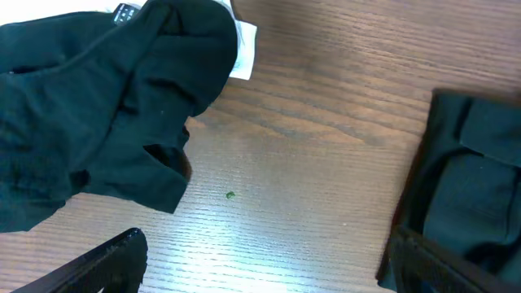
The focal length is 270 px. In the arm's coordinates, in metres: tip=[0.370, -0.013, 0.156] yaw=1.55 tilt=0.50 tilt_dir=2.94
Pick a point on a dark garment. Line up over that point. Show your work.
Dark garment: pixel (460, 206)
Spot straight below the gripper: (244, 187)
Gap right in the picture ≈ 0.207 m
Gap up in the picture ≈ -0.015 m
Picture right, in the arm's axes = (cos(yaw), sin(yaw)) = (cos(1.55), sin(1.55)) = (0.021, 1.000)
Picture up, in the arm's axes = (-sin(yaw), cos(yaw)) = (-1.000, 0.021)
Move = gap right × picture right + gap up × picture up = 0.207 × (0.021, 1.000) + (-0.015) × (-1.000, 0.021) = (0.019, 0.207) m
New position = tip + move = (0.370, -0.013) + (0.019, 0.207) = (0.389, 0.194) m
Length of the move = √(0.019² + 0.207²) = 0.208 m
Lined up before moving (within 0.02 m)? 0.208 ≥ 0.02, so no
